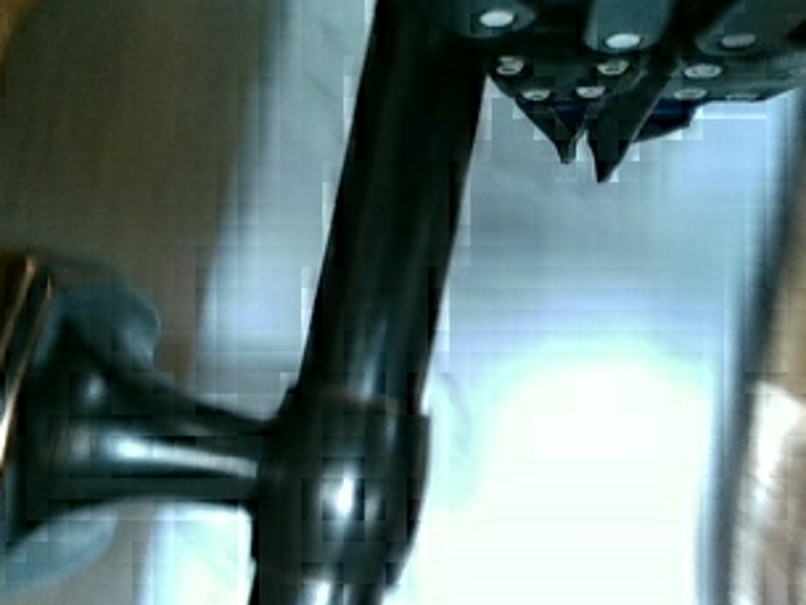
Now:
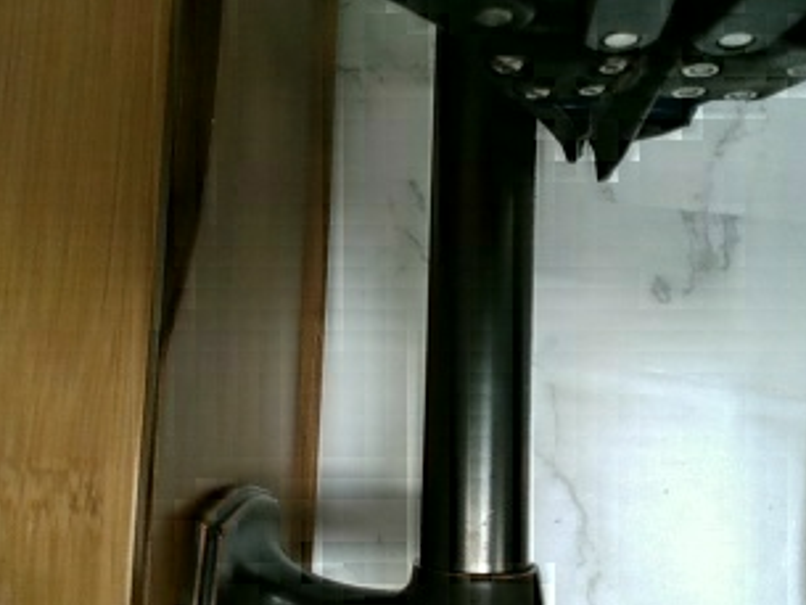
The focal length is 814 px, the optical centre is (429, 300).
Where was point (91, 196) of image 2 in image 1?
out of view
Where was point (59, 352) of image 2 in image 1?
out of view
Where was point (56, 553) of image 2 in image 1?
out of view
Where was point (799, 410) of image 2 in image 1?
[718, 344]
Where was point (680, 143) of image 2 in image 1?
hidden
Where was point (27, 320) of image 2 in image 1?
out of view
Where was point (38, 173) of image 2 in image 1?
out of view
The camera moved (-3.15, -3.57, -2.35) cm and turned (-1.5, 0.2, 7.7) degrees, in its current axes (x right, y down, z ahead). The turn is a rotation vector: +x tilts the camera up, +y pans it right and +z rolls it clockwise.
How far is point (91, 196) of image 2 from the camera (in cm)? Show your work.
Match in image 1: out of view, so can't triangulate
Depth by eye ≈ 12.0 cm
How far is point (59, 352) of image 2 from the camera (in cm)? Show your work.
Match in image 1: out of view, so can't triangulate
Depth by eye ≈ 11.8 cm
